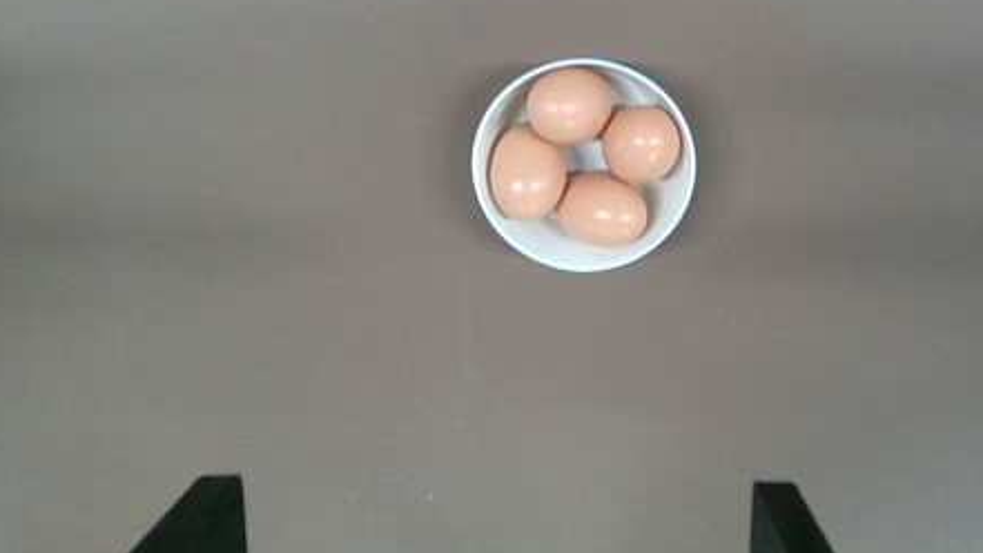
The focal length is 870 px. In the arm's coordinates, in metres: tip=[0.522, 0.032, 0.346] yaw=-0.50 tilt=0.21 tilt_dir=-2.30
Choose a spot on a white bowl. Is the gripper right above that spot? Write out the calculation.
White bowl: pixel (540, 239)
Going straight down, the gripper lands at: (563, 116)
Error right in the picture ≈ -0.015 m
Error up in the picture ≈ -0.075 m
Picture right, in the arm's axes = (cos(yaw), sin(yaw)) = (cos(-0.50), sin(-0.50)) = (0.878, -0.479)
Picture up, in the arm's axes = (-sin(yaw), cos(yaw)) = (0.479, 0.878)
Move = error right · picture right + error up · picture up = -0.015 · (0.878, -0.479) + (-0.075) · (0.479, 0.878) = (-0.049, -0.059) m
Goal = tip + move = (0.522, 0.032) + (-0.049, -0.059) = (0.473, -0.027) m
Distance to move = √((-0.049)² + (-0.059)²) = 0.077 m
Lined up (within 0.02 m)? 0.077 ≥ 0.02, so no
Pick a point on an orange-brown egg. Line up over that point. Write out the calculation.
Orange-brown egg: pixel (605, 215)
Going straight down, the gripper lands at: (563, 116)
Error right in the picture ≈ 0.022 m
Error up in the picture ≈ -0.053 m
Picture right, in the arm's axes = (cos(yaw), sin(yaw)) = (cos(-0.50), sin(-0.50)) = (0.878, -0.479)
Picture up, in the arm's axes = (-sin(yaw), cos(yaw)) = (0.479, 0.878)
Move = error right · picture right + error up · picture up = 0.022 · (0.878, -0.479) + (-0.053) · (0.479, 0.878) = (-0.006, -0.057) m
Goal = tip + move = (0.522, 0.032) + (-0.006, -0.057) = (0.516, -0.025) m
Distance to move = √((-0.006)² + (-0.057)²) = 0.057 m
Already lined up (within 0.02 m)? 0.057 ≥ 0.02, so no
